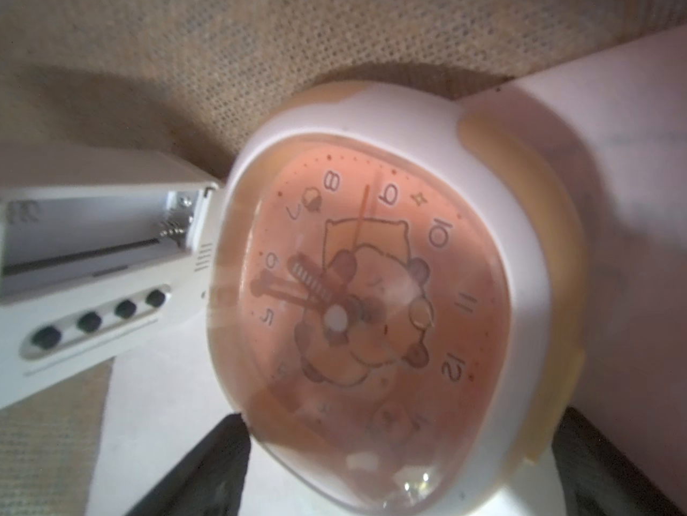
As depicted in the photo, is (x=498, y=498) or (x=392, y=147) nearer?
(x=392, y=147)

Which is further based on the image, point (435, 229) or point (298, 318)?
point (298, 318)

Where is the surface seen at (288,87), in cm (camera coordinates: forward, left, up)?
(11.0, 1.6, 4.9)

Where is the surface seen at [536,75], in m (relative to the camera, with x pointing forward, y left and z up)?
(0.092, -0.054, 0.047)

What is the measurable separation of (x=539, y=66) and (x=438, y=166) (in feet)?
0.157

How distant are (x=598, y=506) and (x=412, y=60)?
11.3cm

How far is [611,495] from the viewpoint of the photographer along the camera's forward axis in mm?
67

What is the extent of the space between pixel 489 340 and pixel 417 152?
0.041m

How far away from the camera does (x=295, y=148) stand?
0.095m

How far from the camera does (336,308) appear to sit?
96mm

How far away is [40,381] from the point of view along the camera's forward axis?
11.3cm

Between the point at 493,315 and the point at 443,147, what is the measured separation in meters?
0.035

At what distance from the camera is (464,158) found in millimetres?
73

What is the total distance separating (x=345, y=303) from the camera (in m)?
0.095

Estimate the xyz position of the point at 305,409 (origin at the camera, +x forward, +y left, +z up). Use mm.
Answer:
(101, 10, -38)

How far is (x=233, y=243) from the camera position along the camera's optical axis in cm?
11.6

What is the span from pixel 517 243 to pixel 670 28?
67 millimetres

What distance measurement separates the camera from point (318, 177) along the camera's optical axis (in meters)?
0.095

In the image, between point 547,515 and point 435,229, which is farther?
point 547,515

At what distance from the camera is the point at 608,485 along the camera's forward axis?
68mm

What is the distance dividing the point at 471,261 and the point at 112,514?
20.9 centimetres
